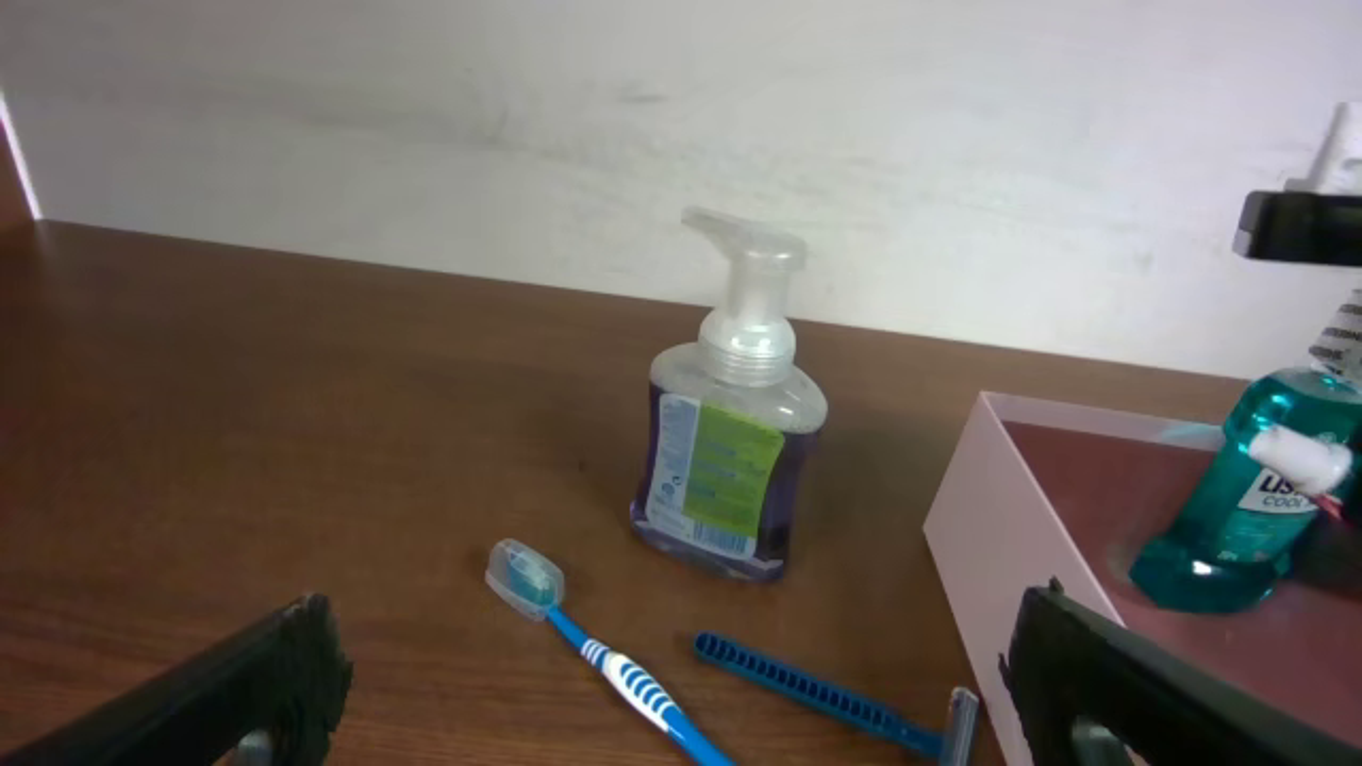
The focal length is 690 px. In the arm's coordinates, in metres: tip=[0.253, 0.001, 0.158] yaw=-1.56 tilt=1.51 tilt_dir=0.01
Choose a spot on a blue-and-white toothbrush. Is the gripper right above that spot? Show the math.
Blue-and-white toothbrush: at (526, 584)
Spot straight below the gripper: below the image
Gap right in the image ≈ -0.047 m
Gap up in the image ≈ 0.152 m
Image right, in the arm's axes = (cos(yaw), sin(yaw)) = (cos(-1.56), sin(-1.56)) = (0.011, -1.000)
Image up, in the arm's axes = (-sin(yaw), cos(yaw)) = (1.000, 0.011)
Move = gap right × image right + gap up × image up = -0.047 × (0.011, -1.000) + 0.152 × (1.000, 0.011) = (0.151, 0.049) m
Target = tip + move = (0.253, 0.001) + (0.151, 0.049) = (0.404, 0.050) m
Length of the move = √(0.151² + 0.049²) = 0.159 m
Lined up (within 0.02 m)? 0.159 ≥ 0.02, so no
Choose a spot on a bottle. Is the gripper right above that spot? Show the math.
Bottle: at (739, 407)
Spot straight below the gripper: below the image
Gap right in the image ≈ 0.033 m
Gap up in the image ≈ 0.183 m
Image right, in the arm's axes = (cos(yaw), sin(yaw)) = (cos(-1.56), sin(-1.56)) = (0.011, -1.000)
Image up, in the arm's axes = (-sin(yaw), cos(yaw)) = (1.000, 0.011)
Move = gap right × image right + gap up × image up = 0.033 × (0.011, -1.000) + 0.183 × (1.000, 0.011) = (0.183, -0.031) m
Target = tip + move = (0.253, 0.001) + (0.183, -0.031) = (0.436, -0.030) m
Length of the move = √(0.183² + (-0.031)²) = 0.186 m
Lined up (within 0.02 m)? 0.186 ≥ 0.02, so no
